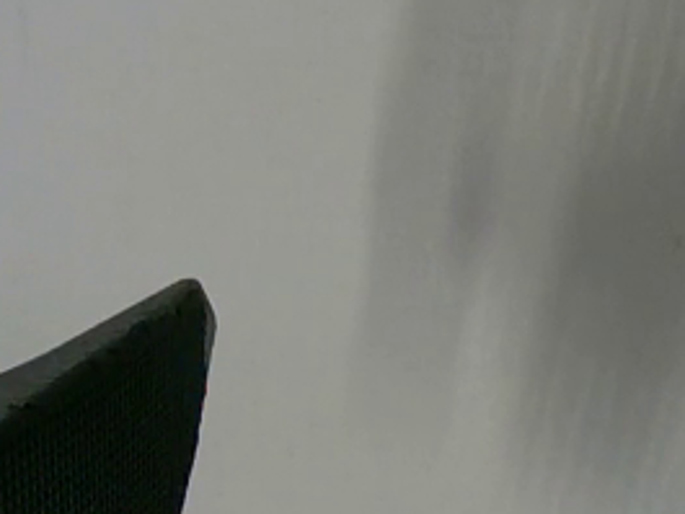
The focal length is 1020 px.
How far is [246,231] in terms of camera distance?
0.242 metres

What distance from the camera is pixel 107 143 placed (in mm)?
274

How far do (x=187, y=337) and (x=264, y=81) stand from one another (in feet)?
0.330

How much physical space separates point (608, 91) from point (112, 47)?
0.143m

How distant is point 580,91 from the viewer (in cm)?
17.5

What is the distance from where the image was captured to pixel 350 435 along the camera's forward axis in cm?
23.1

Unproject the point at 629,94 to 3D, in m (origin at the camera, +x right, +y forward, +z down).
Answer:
(0.048, 0.168, -0.027)

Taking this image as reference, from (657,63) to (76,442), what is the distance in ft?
0.354

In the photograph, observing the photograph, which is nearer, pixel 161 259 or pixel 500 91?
pixel 500 91

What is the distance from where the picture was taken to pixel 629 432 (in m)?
0.180

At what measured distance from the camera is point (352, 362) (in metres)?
0.226

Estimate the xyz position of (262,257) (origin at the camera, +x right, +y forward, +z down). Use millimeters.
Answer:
(-18, 240, 1)

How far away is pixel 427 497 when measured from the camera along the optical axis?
0.219 meters

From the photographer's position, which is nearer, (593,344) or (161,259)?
(593,344)

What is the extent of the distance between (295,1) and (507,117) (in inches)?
2.32

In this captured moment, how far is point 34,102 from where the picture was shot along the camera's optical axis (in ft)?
0.968

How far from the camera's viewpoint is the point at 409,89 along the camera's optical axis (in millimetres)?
202

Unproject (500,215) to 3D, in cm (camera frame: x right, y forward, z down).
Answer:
(3.0, 19.3, -0.7)

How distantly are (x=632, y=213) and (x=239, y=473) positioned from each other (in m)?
0.130

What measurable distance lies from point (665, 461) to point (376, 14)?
0.103m
